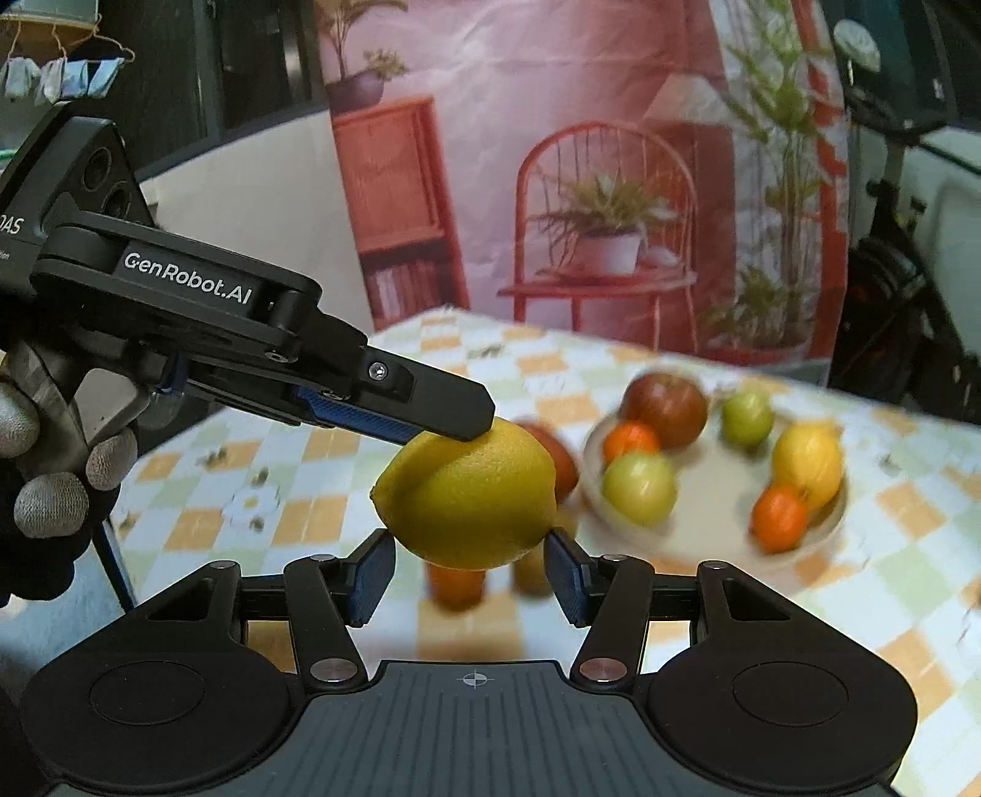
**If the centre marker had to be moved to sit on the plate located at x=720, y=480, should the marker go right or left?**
Right.

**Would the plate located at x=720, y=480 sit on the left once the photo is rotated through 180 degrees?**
Yes.

